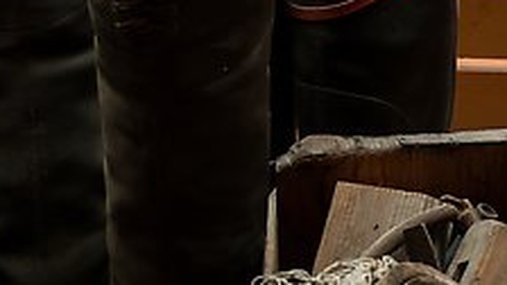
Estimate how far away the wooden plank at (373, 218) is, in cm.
194.7
